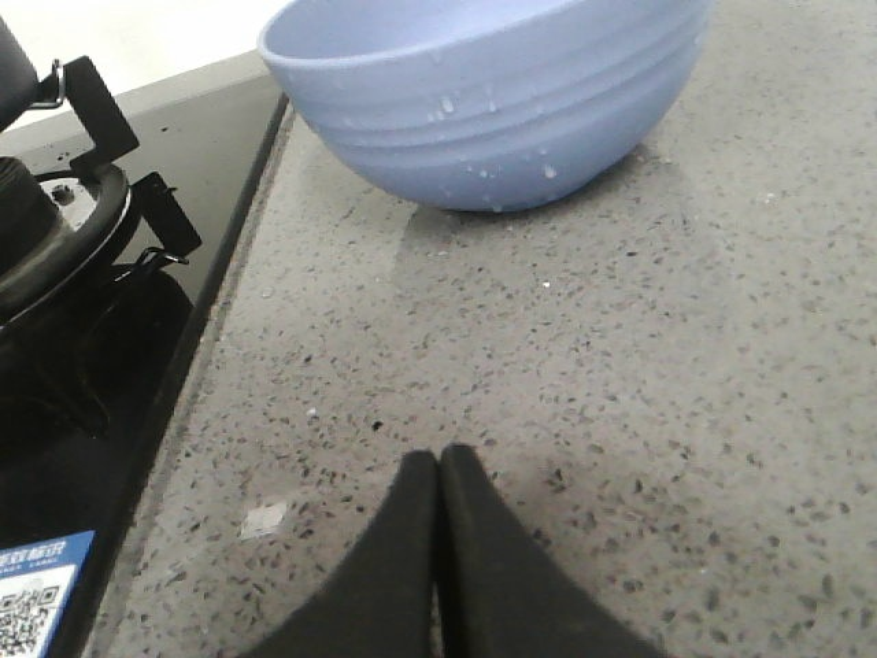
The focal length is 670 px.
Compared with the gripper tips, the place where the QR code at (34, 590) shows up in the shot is lower.
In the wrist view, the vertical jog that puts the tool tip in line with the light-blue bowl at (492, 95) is 0.064 meters up.
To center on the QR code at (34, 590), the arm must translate left.
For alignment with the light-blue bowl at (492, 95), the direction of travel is right.
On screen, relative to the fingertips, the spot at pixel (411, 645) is lower.
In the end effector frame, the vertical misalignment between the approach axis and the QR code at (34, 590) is 0.044 meters down.
